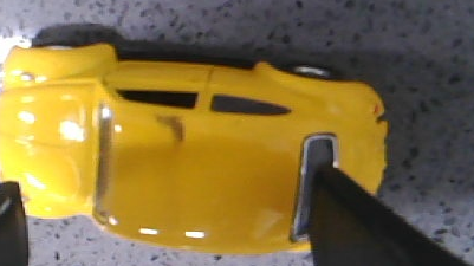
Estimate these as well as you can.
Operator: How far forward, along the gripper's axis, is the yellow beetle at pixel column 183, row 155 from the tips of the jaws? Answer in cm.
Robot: 1.9
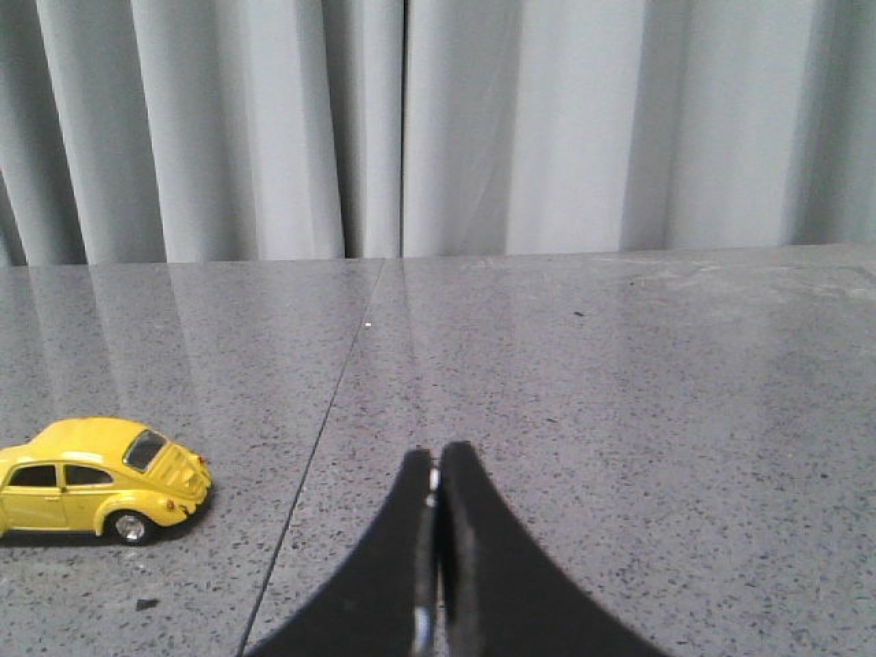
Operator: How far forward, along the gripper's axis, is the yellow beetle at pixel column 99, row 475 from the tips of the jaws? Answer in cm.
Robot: 13.4
